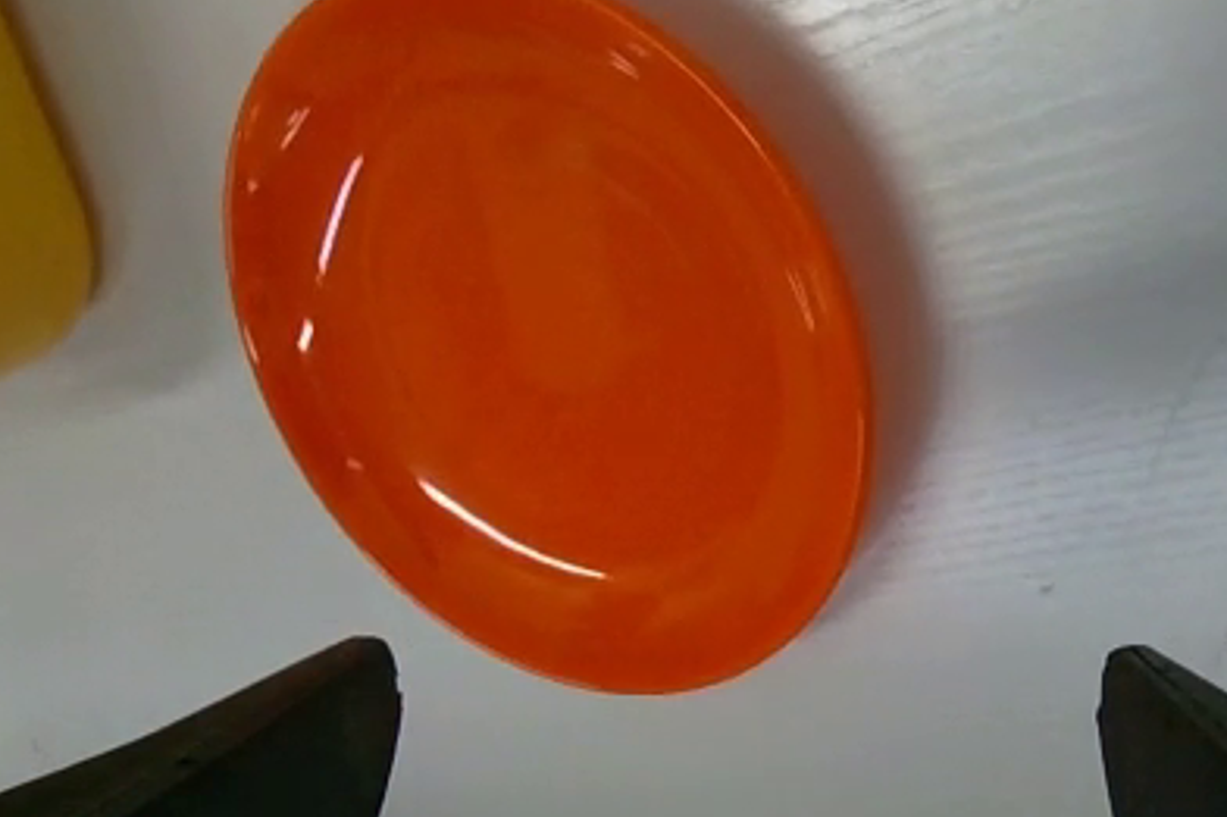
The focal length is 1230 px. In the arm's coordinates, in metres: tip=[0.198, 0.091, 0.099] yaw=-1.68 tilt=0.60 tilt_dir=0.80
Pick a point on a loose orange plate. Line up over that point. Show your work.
Loose orange plate: pixel (546, 317)
Going straight down, the gripper lands at: (992, 406)
Offset right in the image ≈ -0.089 m
Offset up in the image ≈ 0.003 m
Image right, in the arm's axes = (cos(yaw), sin(yaw)) = (cos(-1.68), sin(-1.68)) = (-0.109, -0.994)
Image up, in the arm's axes = (-sin(yaw), cos(yaw)) = (0.994, -0.109)
Move = offset right × image right + offset up × image up = -0.089 × (-0.109, -0.994) + 0.003 × (0.994, -0.109) = (0.013, 0.088) m
Target = tip + move = (0.198, 0.091) + (0.013, 0.088) = (0.211, 0.179) m
Length of the move = √(0.013² + 0.088²) = 0.089 m
Lined up before the move (within 0.02 m)? 0.089 ≥ 0.02, so no
